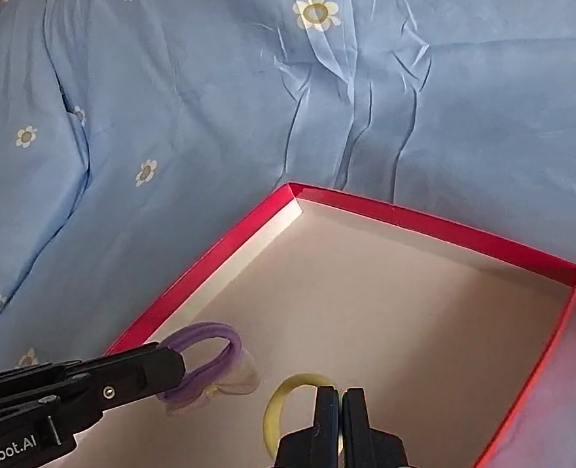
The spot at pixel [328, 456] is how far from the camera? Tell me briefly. 8.0 cm or so.
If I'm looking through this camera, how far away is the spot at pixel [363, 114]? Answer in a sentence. It's about 37.9 cm away.
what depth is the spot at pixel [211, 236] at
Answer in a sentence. It's roughly 36.7 cm from the lens.
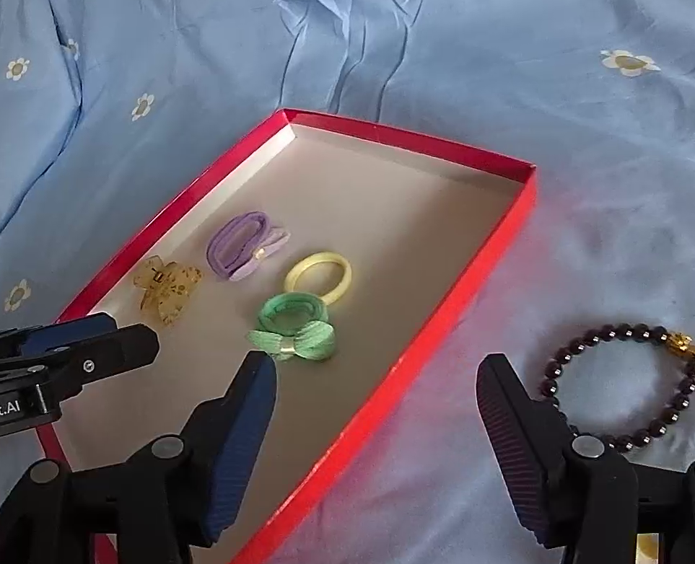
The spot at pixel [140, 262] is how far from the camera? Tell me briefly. 29.2 cm or so.
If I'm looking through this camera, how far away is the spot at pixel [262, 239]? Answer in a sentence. It's about 26.8 cm away.
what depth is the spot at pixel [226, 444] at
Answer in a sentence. It's roughly 8.3 cm from the lens.
